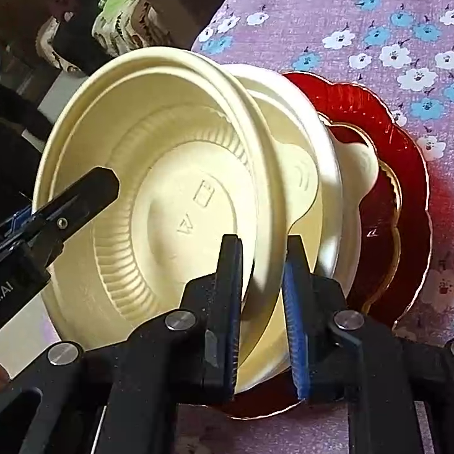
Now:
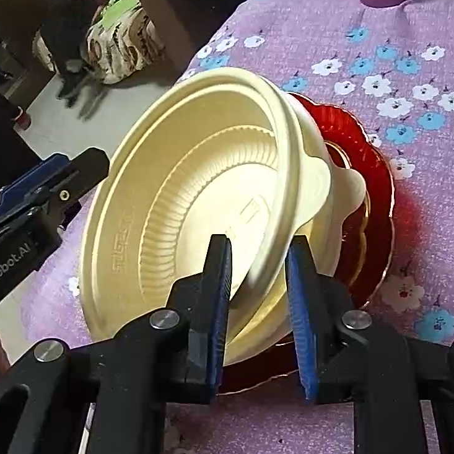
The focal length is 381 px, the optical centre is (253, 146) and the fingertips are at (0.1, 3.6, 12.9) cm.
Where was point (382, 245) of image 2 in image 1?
[419, 238]
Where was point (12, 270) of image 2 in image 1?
out of view
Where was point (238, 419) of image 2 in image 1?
[271, 435]
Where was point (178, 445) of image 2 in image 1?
out of view
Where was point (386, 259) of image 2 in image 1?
[427, 253]
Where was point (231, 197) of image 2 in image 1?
[238, 195]
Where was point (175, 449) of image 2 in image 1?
out of view
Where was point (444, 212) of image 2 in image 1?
out of view
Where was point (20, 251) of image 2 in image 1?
[2, 291]
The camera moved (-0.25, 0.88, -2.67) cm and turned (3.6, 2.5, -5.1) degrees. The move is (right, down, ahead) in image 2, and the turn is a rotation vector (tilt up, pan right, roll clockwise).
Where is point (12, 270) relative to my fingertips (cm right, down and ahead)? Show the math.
In image 1: out of view, so can't triangulate
Depth by eye ~ 12.0 cm
Right of the camera ~ -9.3 cm
Down from the camera ~ 4.8 cm
From the fingertips = (right, down, depth) - fingertips = (-9.3, 4.8, 12.0) - (0.1, 3.6, 12.9) = (-9.4, 1.2, -0.9) cm
Between the fingers? no
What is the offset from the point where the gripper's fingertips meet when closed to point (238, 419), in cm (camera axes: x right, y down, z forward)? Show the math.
In image 1: (271, 435)
Lens distortion: too large to triangulate
Depth by eye ~ 18.3 cm
Right of the camera ~ -0.9 cm
Down from the camera ~ 16.1 cm
From the fingertips = (right, down, depth) - fingertips = (-0.9, 16.1, 18.3) - (0.1, 3.6, 12.9) = (-1.0, 12.5, 5.4) cm
Between the fingers? no
